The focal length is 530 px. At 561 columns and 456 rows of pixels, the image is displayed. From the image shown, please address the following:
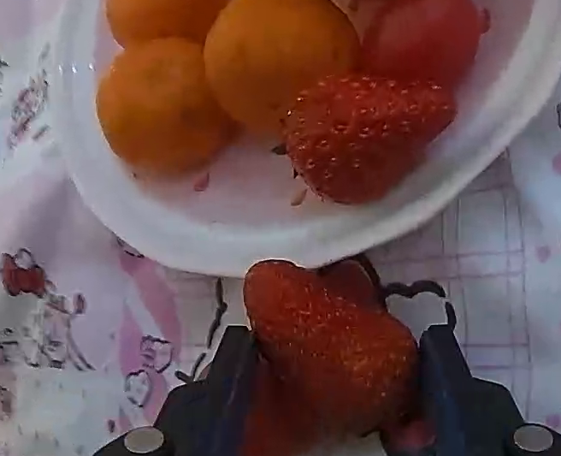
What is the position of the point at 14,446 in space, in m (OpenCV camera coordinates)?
(-0.132, 0.106, 0.218)

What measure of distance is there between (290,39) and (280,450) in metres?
0.10

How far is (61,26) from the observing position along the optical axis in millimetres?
198

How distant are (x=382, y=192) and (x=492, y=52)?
0.05 m

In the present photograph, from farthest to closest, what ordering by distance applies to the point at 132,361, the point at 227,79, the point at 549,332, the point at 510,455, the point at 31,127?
the point at 31,127
the point at 132,361
the point at 227,79
the point at 549,332
the point at 510,455

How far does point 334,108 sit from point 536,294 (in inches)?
2.52

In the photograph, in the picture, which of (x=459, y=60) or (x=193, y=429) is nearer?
(x=193, y=429)

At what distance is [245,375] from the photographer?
0.11 metres

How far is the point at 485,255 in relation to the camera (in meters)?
0.12

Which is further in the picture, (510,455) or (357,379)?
(357,379)

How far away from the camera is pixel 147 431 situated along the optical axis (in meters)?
0.08

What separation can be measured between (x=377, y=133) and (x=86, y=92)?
13.3 cm

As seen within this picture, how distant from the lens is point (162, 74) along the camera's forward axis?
15.0 centimetres

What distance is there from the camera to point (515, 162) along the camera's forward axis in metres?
0.12

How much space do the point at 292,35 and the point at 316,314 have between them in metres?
0.07

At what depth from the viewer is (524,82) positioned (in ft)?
0.35

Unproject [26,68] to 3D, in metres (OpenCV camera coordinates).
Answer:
(-0.138, -0.083, 0.251)

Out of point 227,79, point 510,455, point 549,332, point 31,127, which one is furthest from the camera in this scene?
point 31,127

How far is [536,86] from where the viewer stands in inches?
4.04

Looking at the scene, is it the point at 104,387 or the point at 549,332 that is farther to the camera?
the point at 104,387

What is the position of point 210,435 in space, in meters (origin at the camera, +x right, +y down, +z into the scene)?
(-0.013, 0.036, 0.086)

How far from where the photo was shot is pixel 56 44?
0.20 m

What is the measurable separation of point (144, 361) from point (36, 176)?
93 mm
